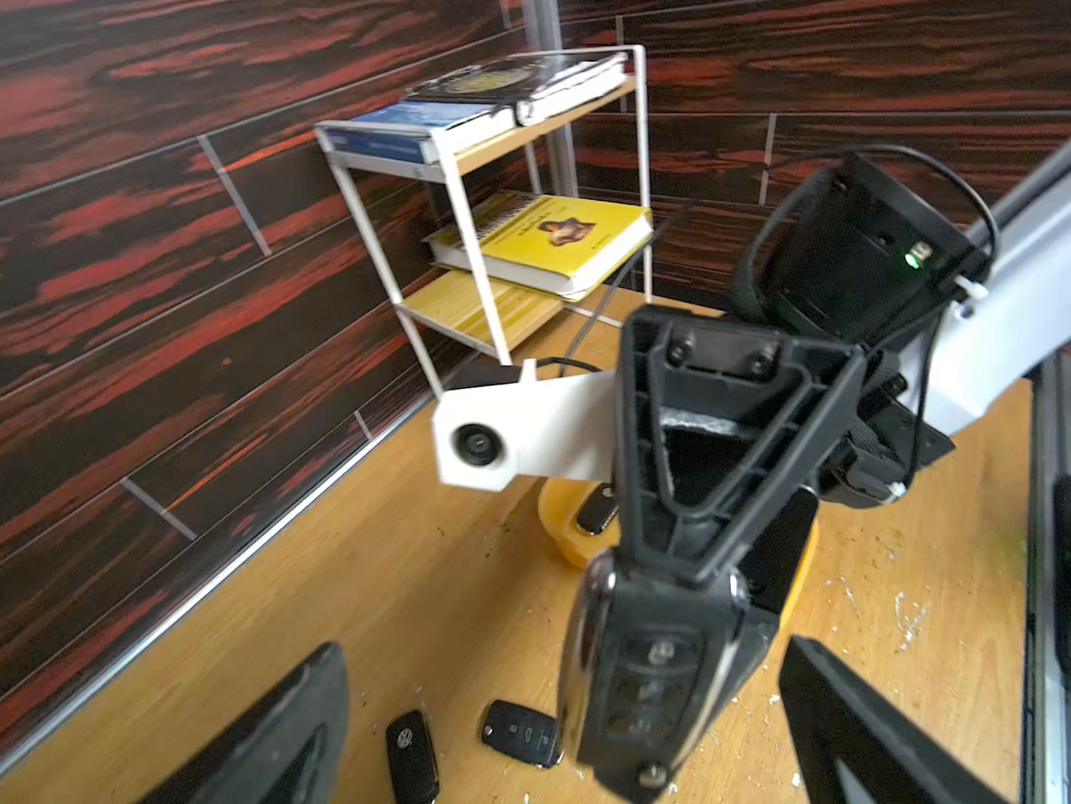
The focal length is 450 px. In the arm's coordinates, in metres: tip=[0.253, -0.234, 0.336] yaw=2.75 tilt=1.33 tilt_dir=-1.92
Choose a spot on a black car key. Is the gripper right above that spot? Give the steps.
Black car key: pixel (519, 729)
Going straight down, the gripper lands at: (560, 662)
Error right in the image ≈ -0.085 m
Error up in the image ≈ 0.077 m (as if seen from straight overhead; perspective puts the point's pixel below the landing spot)
Image right, in the arm's axes = (cos(yaw), sin(yaw)) = (cos(2.75), sin(2.75)) = (-0.924, 0.382)
Image up, in the arm's axes = (-sin(yaw), cos(yaw)) = (-0.382, -0.924)
Move = error right × image right + error up × image up = -0.085 × (-0.924, 0.382) + 0.077 × (-0.382, -0.924) = (0.049, -0.104) m
Target = tip + move = (0.253, -0.234) + (0.049, -0.104) = (0.302, -0.338) m
Length of the move = √(0.049² + (-0.104)²) = 0.115 m
Lined up (within 0.02 m)? 0.115 ≥ 0.02, so no
